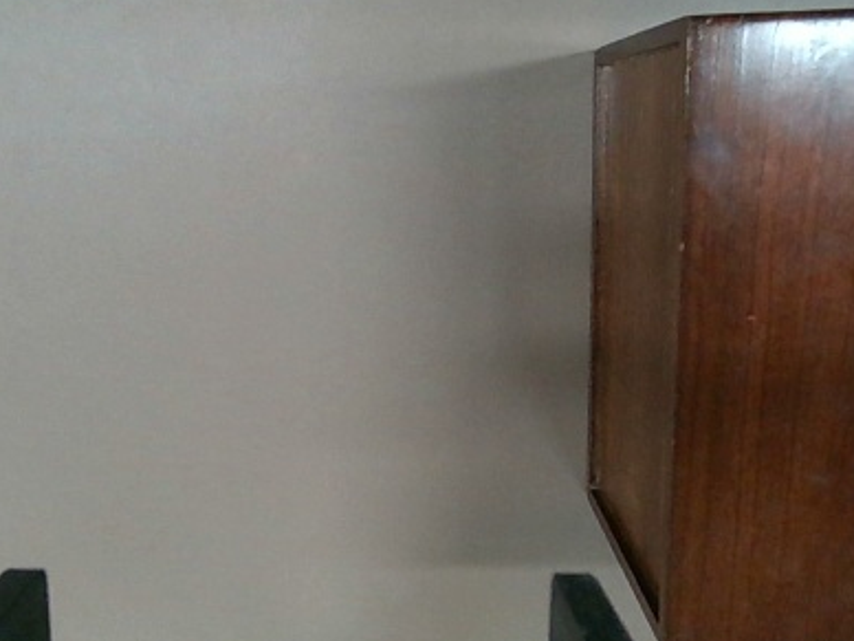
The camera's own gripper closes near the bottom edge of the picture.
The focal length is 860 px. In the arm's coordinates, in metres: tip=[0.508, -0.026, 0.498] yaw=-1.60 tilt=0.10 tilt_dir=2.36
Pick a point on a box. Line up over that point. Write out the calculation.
Box: at (839, 331)
Where the gripper would land: (383, 271)
Error right in the image ≈ 0.242 m
Error up in the image ≈ -0.004 m
Image right, in the arm's axes = (cos(yaw), sin(yaw)) = (cos(-1.60), sin(-1.60)) = (-0.029, -1.000)
Image up, in the arm's axes = (-sin(yaw), cos(yaw)) = (1.000, -0.029)
Move = error right × image right + error up × image up = 0.242 × (-0.029, -1.000) + (-0.004) × (1.000, -0.029) = (-0.011, -0.242) m
Goal = tip + move = (0.508, -0.026) + (-0.011, -0.242) = (0.497, -0.268) m
Length of the move = √((-0.011)² + (-0.242)²) = 0.242 m
Lined up to begin with (within 0.02 m)? 0.242 ≥ 0.02, so no
